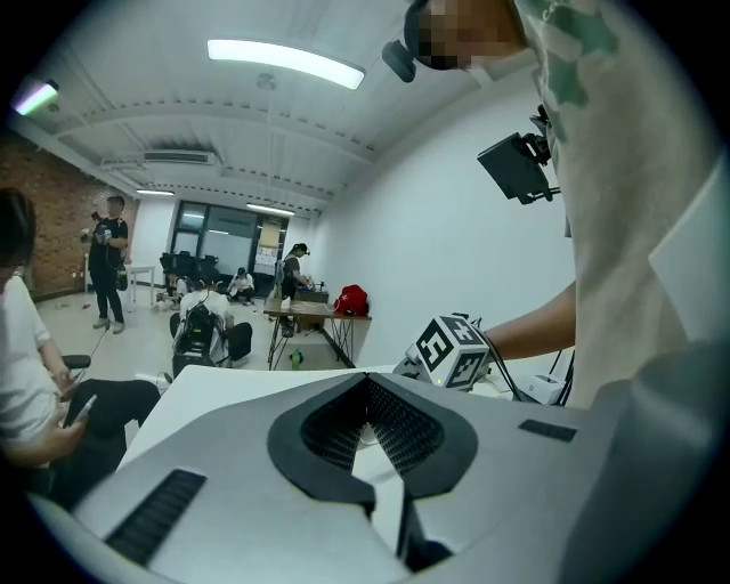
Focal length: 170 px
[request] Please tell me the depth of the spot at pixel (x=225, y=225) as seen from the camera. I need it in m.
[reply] About 3.606 m from the camera.
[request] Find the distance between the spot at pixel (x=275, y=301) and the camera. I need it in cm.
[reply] I'd say 162.8 cm.
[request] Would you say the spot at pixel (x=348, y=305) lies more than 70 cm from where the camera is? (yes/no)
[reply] Yes.
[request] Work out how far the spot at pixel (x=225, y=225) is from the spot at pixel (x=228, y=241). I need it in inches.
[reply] 17.1 in or so.
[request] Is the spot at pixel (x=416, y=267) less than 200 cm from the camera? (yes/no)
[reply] Yes.
